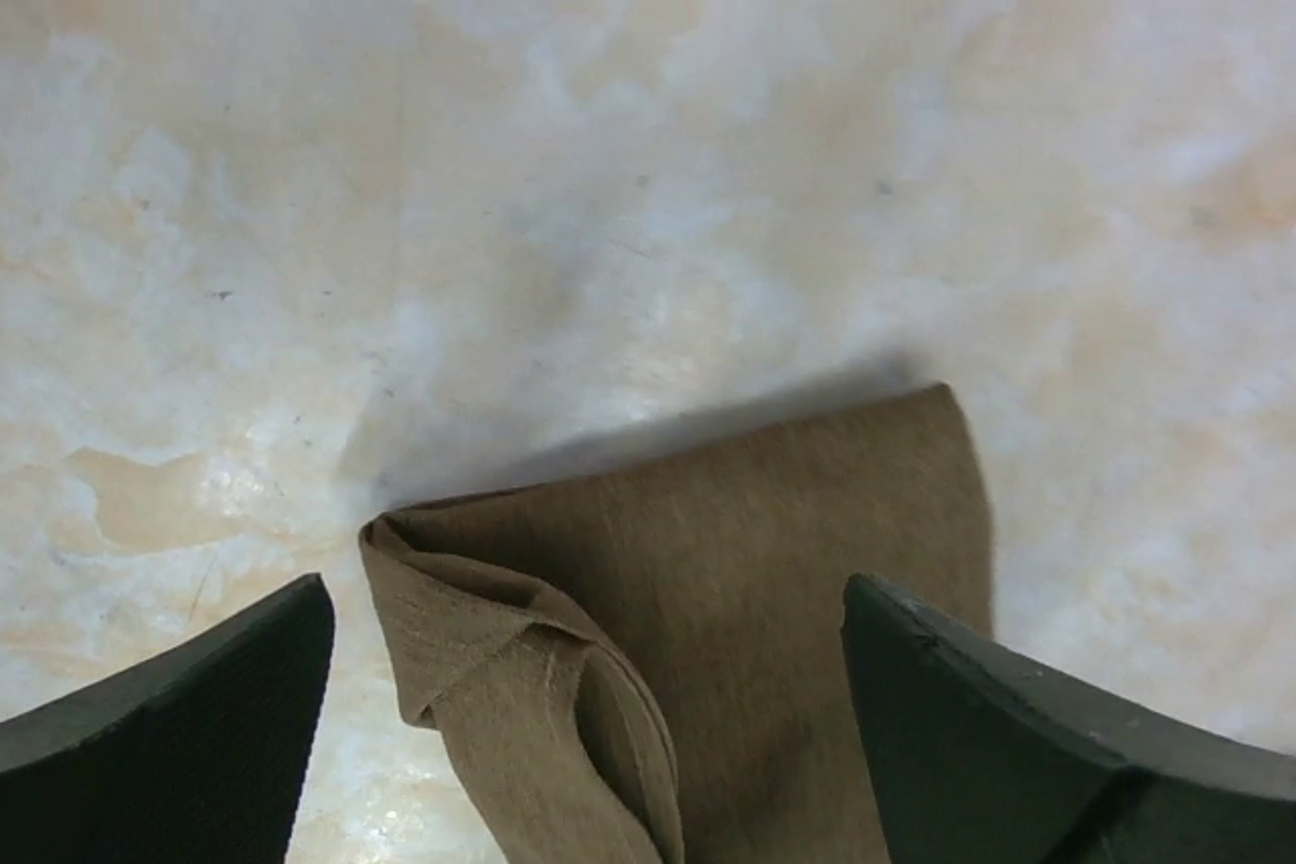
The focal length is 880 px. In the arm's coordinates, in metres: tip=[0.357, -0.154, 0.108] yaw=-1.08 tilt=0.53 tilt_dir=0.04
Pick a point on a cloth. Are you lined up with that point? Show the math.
Cloth: pixel (640, 567)
Where the gripper would land: (503, 429)
Gap right in the picture ≈ 0.036 m
Gap up in the picture ≈ -0.042 m
Picture right, in the arm's axes = (cos(yaw), sin(yaw)) = (cos(-1.08), sin(-1.08)) = (0.471, -0.882)
Picture up, in the arm's axes = (-sin(yaw), cos(yaw)) = (0.882, 0.471)
Move = gap right × picture right + gap up × picture up = 0.036 × (0.471, -0.882) + (-0.042) × (0.882, 0.471) = (-0.020, -0.052) m
New position = tip + move = (0.357, -0.154) + (-0.020, -0.052) = (0.337, -0.206) m
Distance to move = √((-0.020)² + (-0.052)²) = 0.056 m
Lined up (within 0.02 m)? 0.056 ≥ 0.02, so no
